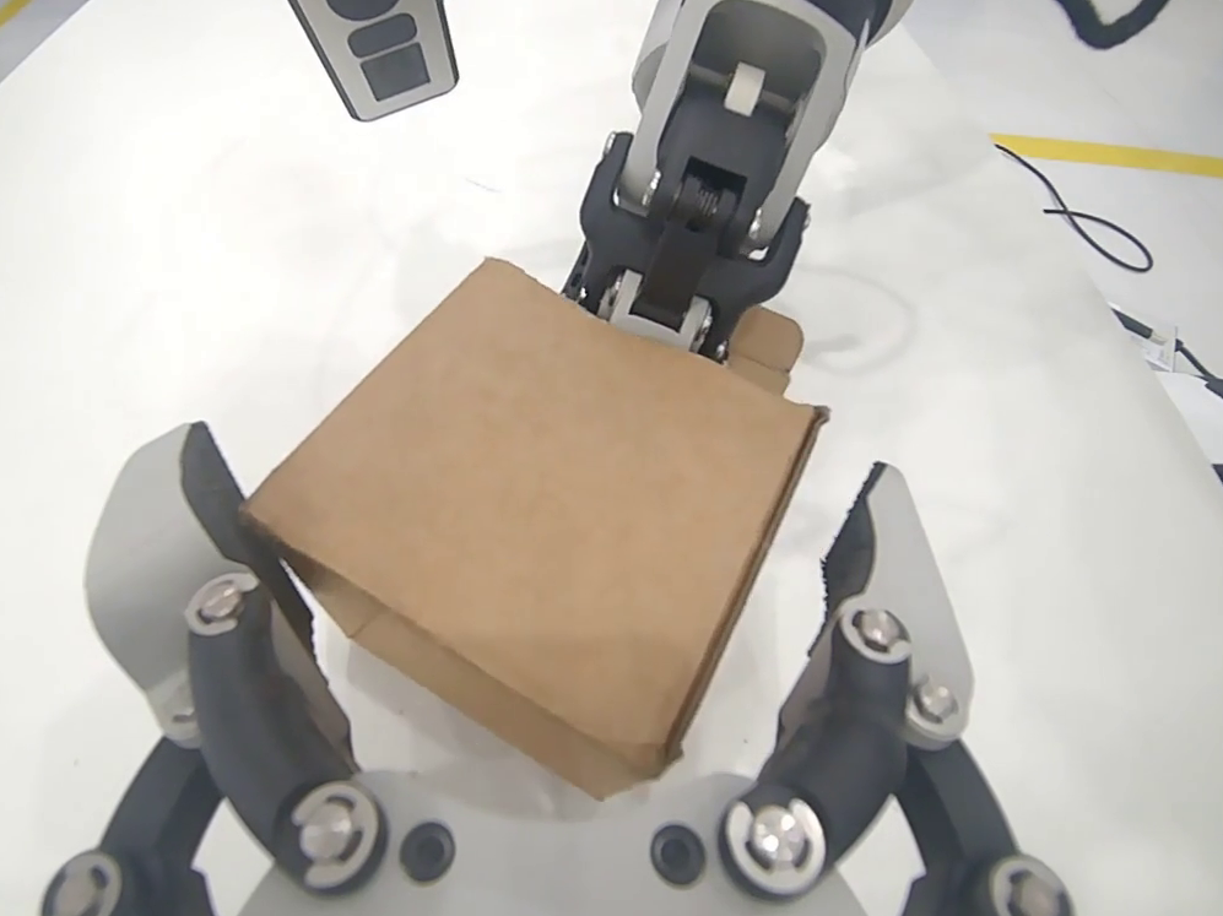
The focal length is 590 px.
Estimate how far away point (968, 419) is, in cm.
22.2
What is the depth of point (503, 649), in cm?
8.9
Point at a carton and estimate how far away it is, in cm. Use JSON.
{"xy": [531, 516], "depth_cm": 10.2}
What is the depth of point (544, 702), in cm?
8.5
